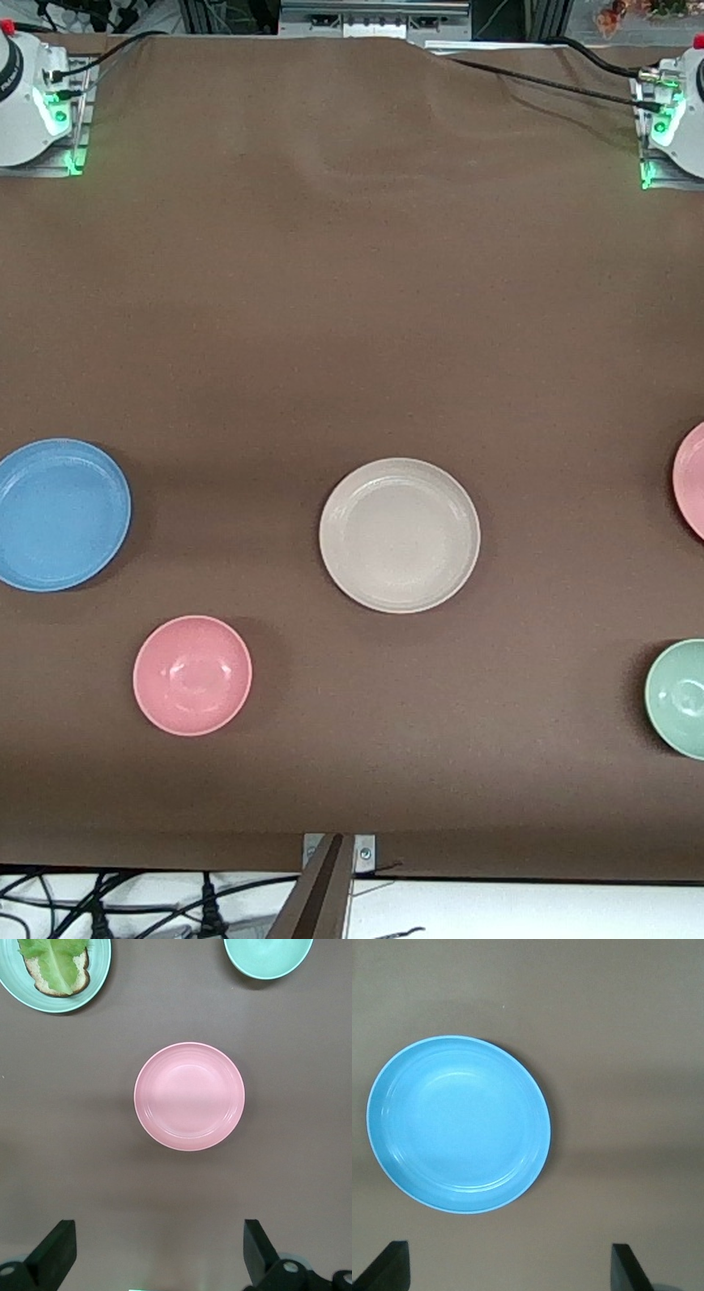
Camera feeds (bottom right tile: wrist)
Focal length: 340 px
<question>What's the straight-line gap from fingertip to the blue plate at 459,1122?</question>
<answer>24.1 centimeters</answer>
